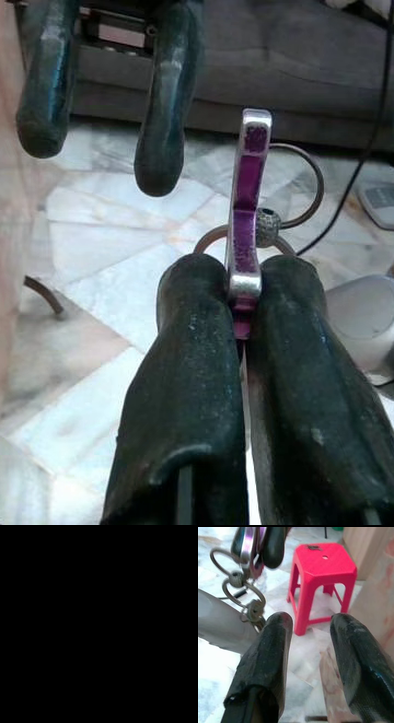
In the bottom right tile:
Input: Checking: how far is pixel (x=378, y=571) from my camera right now? Measure in millimetres. No need to be exact. Don't use digits.
Output: two hundred sixty-eight millimetres
Input: Checking: how far is pixel (x=334, y=563) from my camera right now? Measure in millimetres. No need to be exact. Don't use digits.
Output: seven hundred fifty-seven millimetres
Input: Now determine: pixel (x=250, y=588) or pixel (x=383, y=590), which is farther from the camera?
Output: pixel (x=383, y=590)
Input: Which is the far one, pixel (x=309, y=671) or pixel (x=234, y=554)?
Output: pixel (x=309, y=671)
